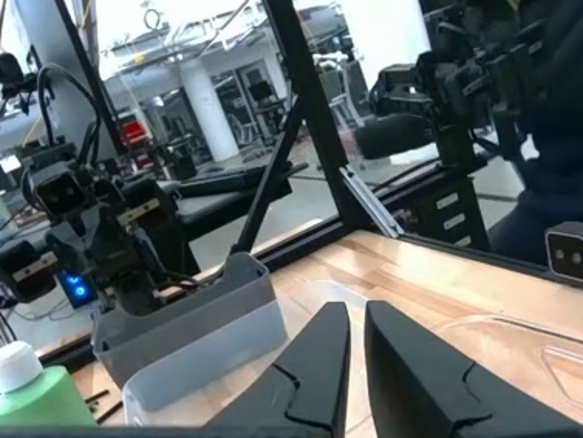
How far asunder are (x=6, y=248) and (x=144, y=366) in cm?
18.8

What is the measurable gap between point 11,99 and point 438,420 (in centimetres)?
103.2

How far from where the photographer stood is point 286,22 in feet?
2.593

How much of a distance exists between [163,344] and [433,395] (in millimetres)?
492

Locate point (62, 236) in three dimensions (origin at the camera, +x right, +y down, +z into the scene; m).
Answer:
(-0.226, 0.017, 0.504)

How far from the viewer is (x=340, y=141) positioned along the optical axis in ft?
2.781

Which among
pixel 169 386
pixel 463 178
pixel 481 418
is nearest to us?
pixel 481 418

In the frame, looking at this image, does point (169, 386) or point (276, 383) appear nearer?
point (276, 383)

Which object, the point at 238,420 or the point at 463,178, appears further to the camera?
the point at 463,178

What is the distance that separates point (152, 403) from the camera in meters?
0.489

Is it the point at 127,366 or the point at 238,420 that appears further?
the point at 127,366

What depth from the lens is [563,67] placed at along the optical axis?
2.469 ft

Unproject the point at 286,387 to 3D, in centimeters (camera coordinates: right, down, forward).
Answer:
(-0.1, 2.2, 6.6)

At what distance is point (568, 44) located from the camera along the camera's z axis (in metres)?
0.747

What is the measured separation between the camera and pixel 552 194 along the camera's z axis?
88.8 cm

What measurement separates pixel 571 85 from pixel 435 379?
833 mm

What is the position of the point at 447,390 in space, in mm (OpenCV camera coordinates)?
(21, 23, 65)

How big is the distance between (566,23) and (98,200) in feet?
2.343

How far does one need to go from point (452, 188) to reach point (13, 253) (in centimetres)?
70.3

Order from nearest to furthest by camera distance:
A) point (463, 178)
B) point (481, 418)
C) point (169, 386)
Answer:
point (481, 418) < point (169, 386) < point (463, 178)

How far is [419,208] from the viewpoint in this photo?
875 mm

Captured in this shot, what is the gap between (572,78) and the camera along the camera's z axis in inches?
29.55

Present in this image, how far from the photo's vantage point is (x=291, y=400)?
63mm
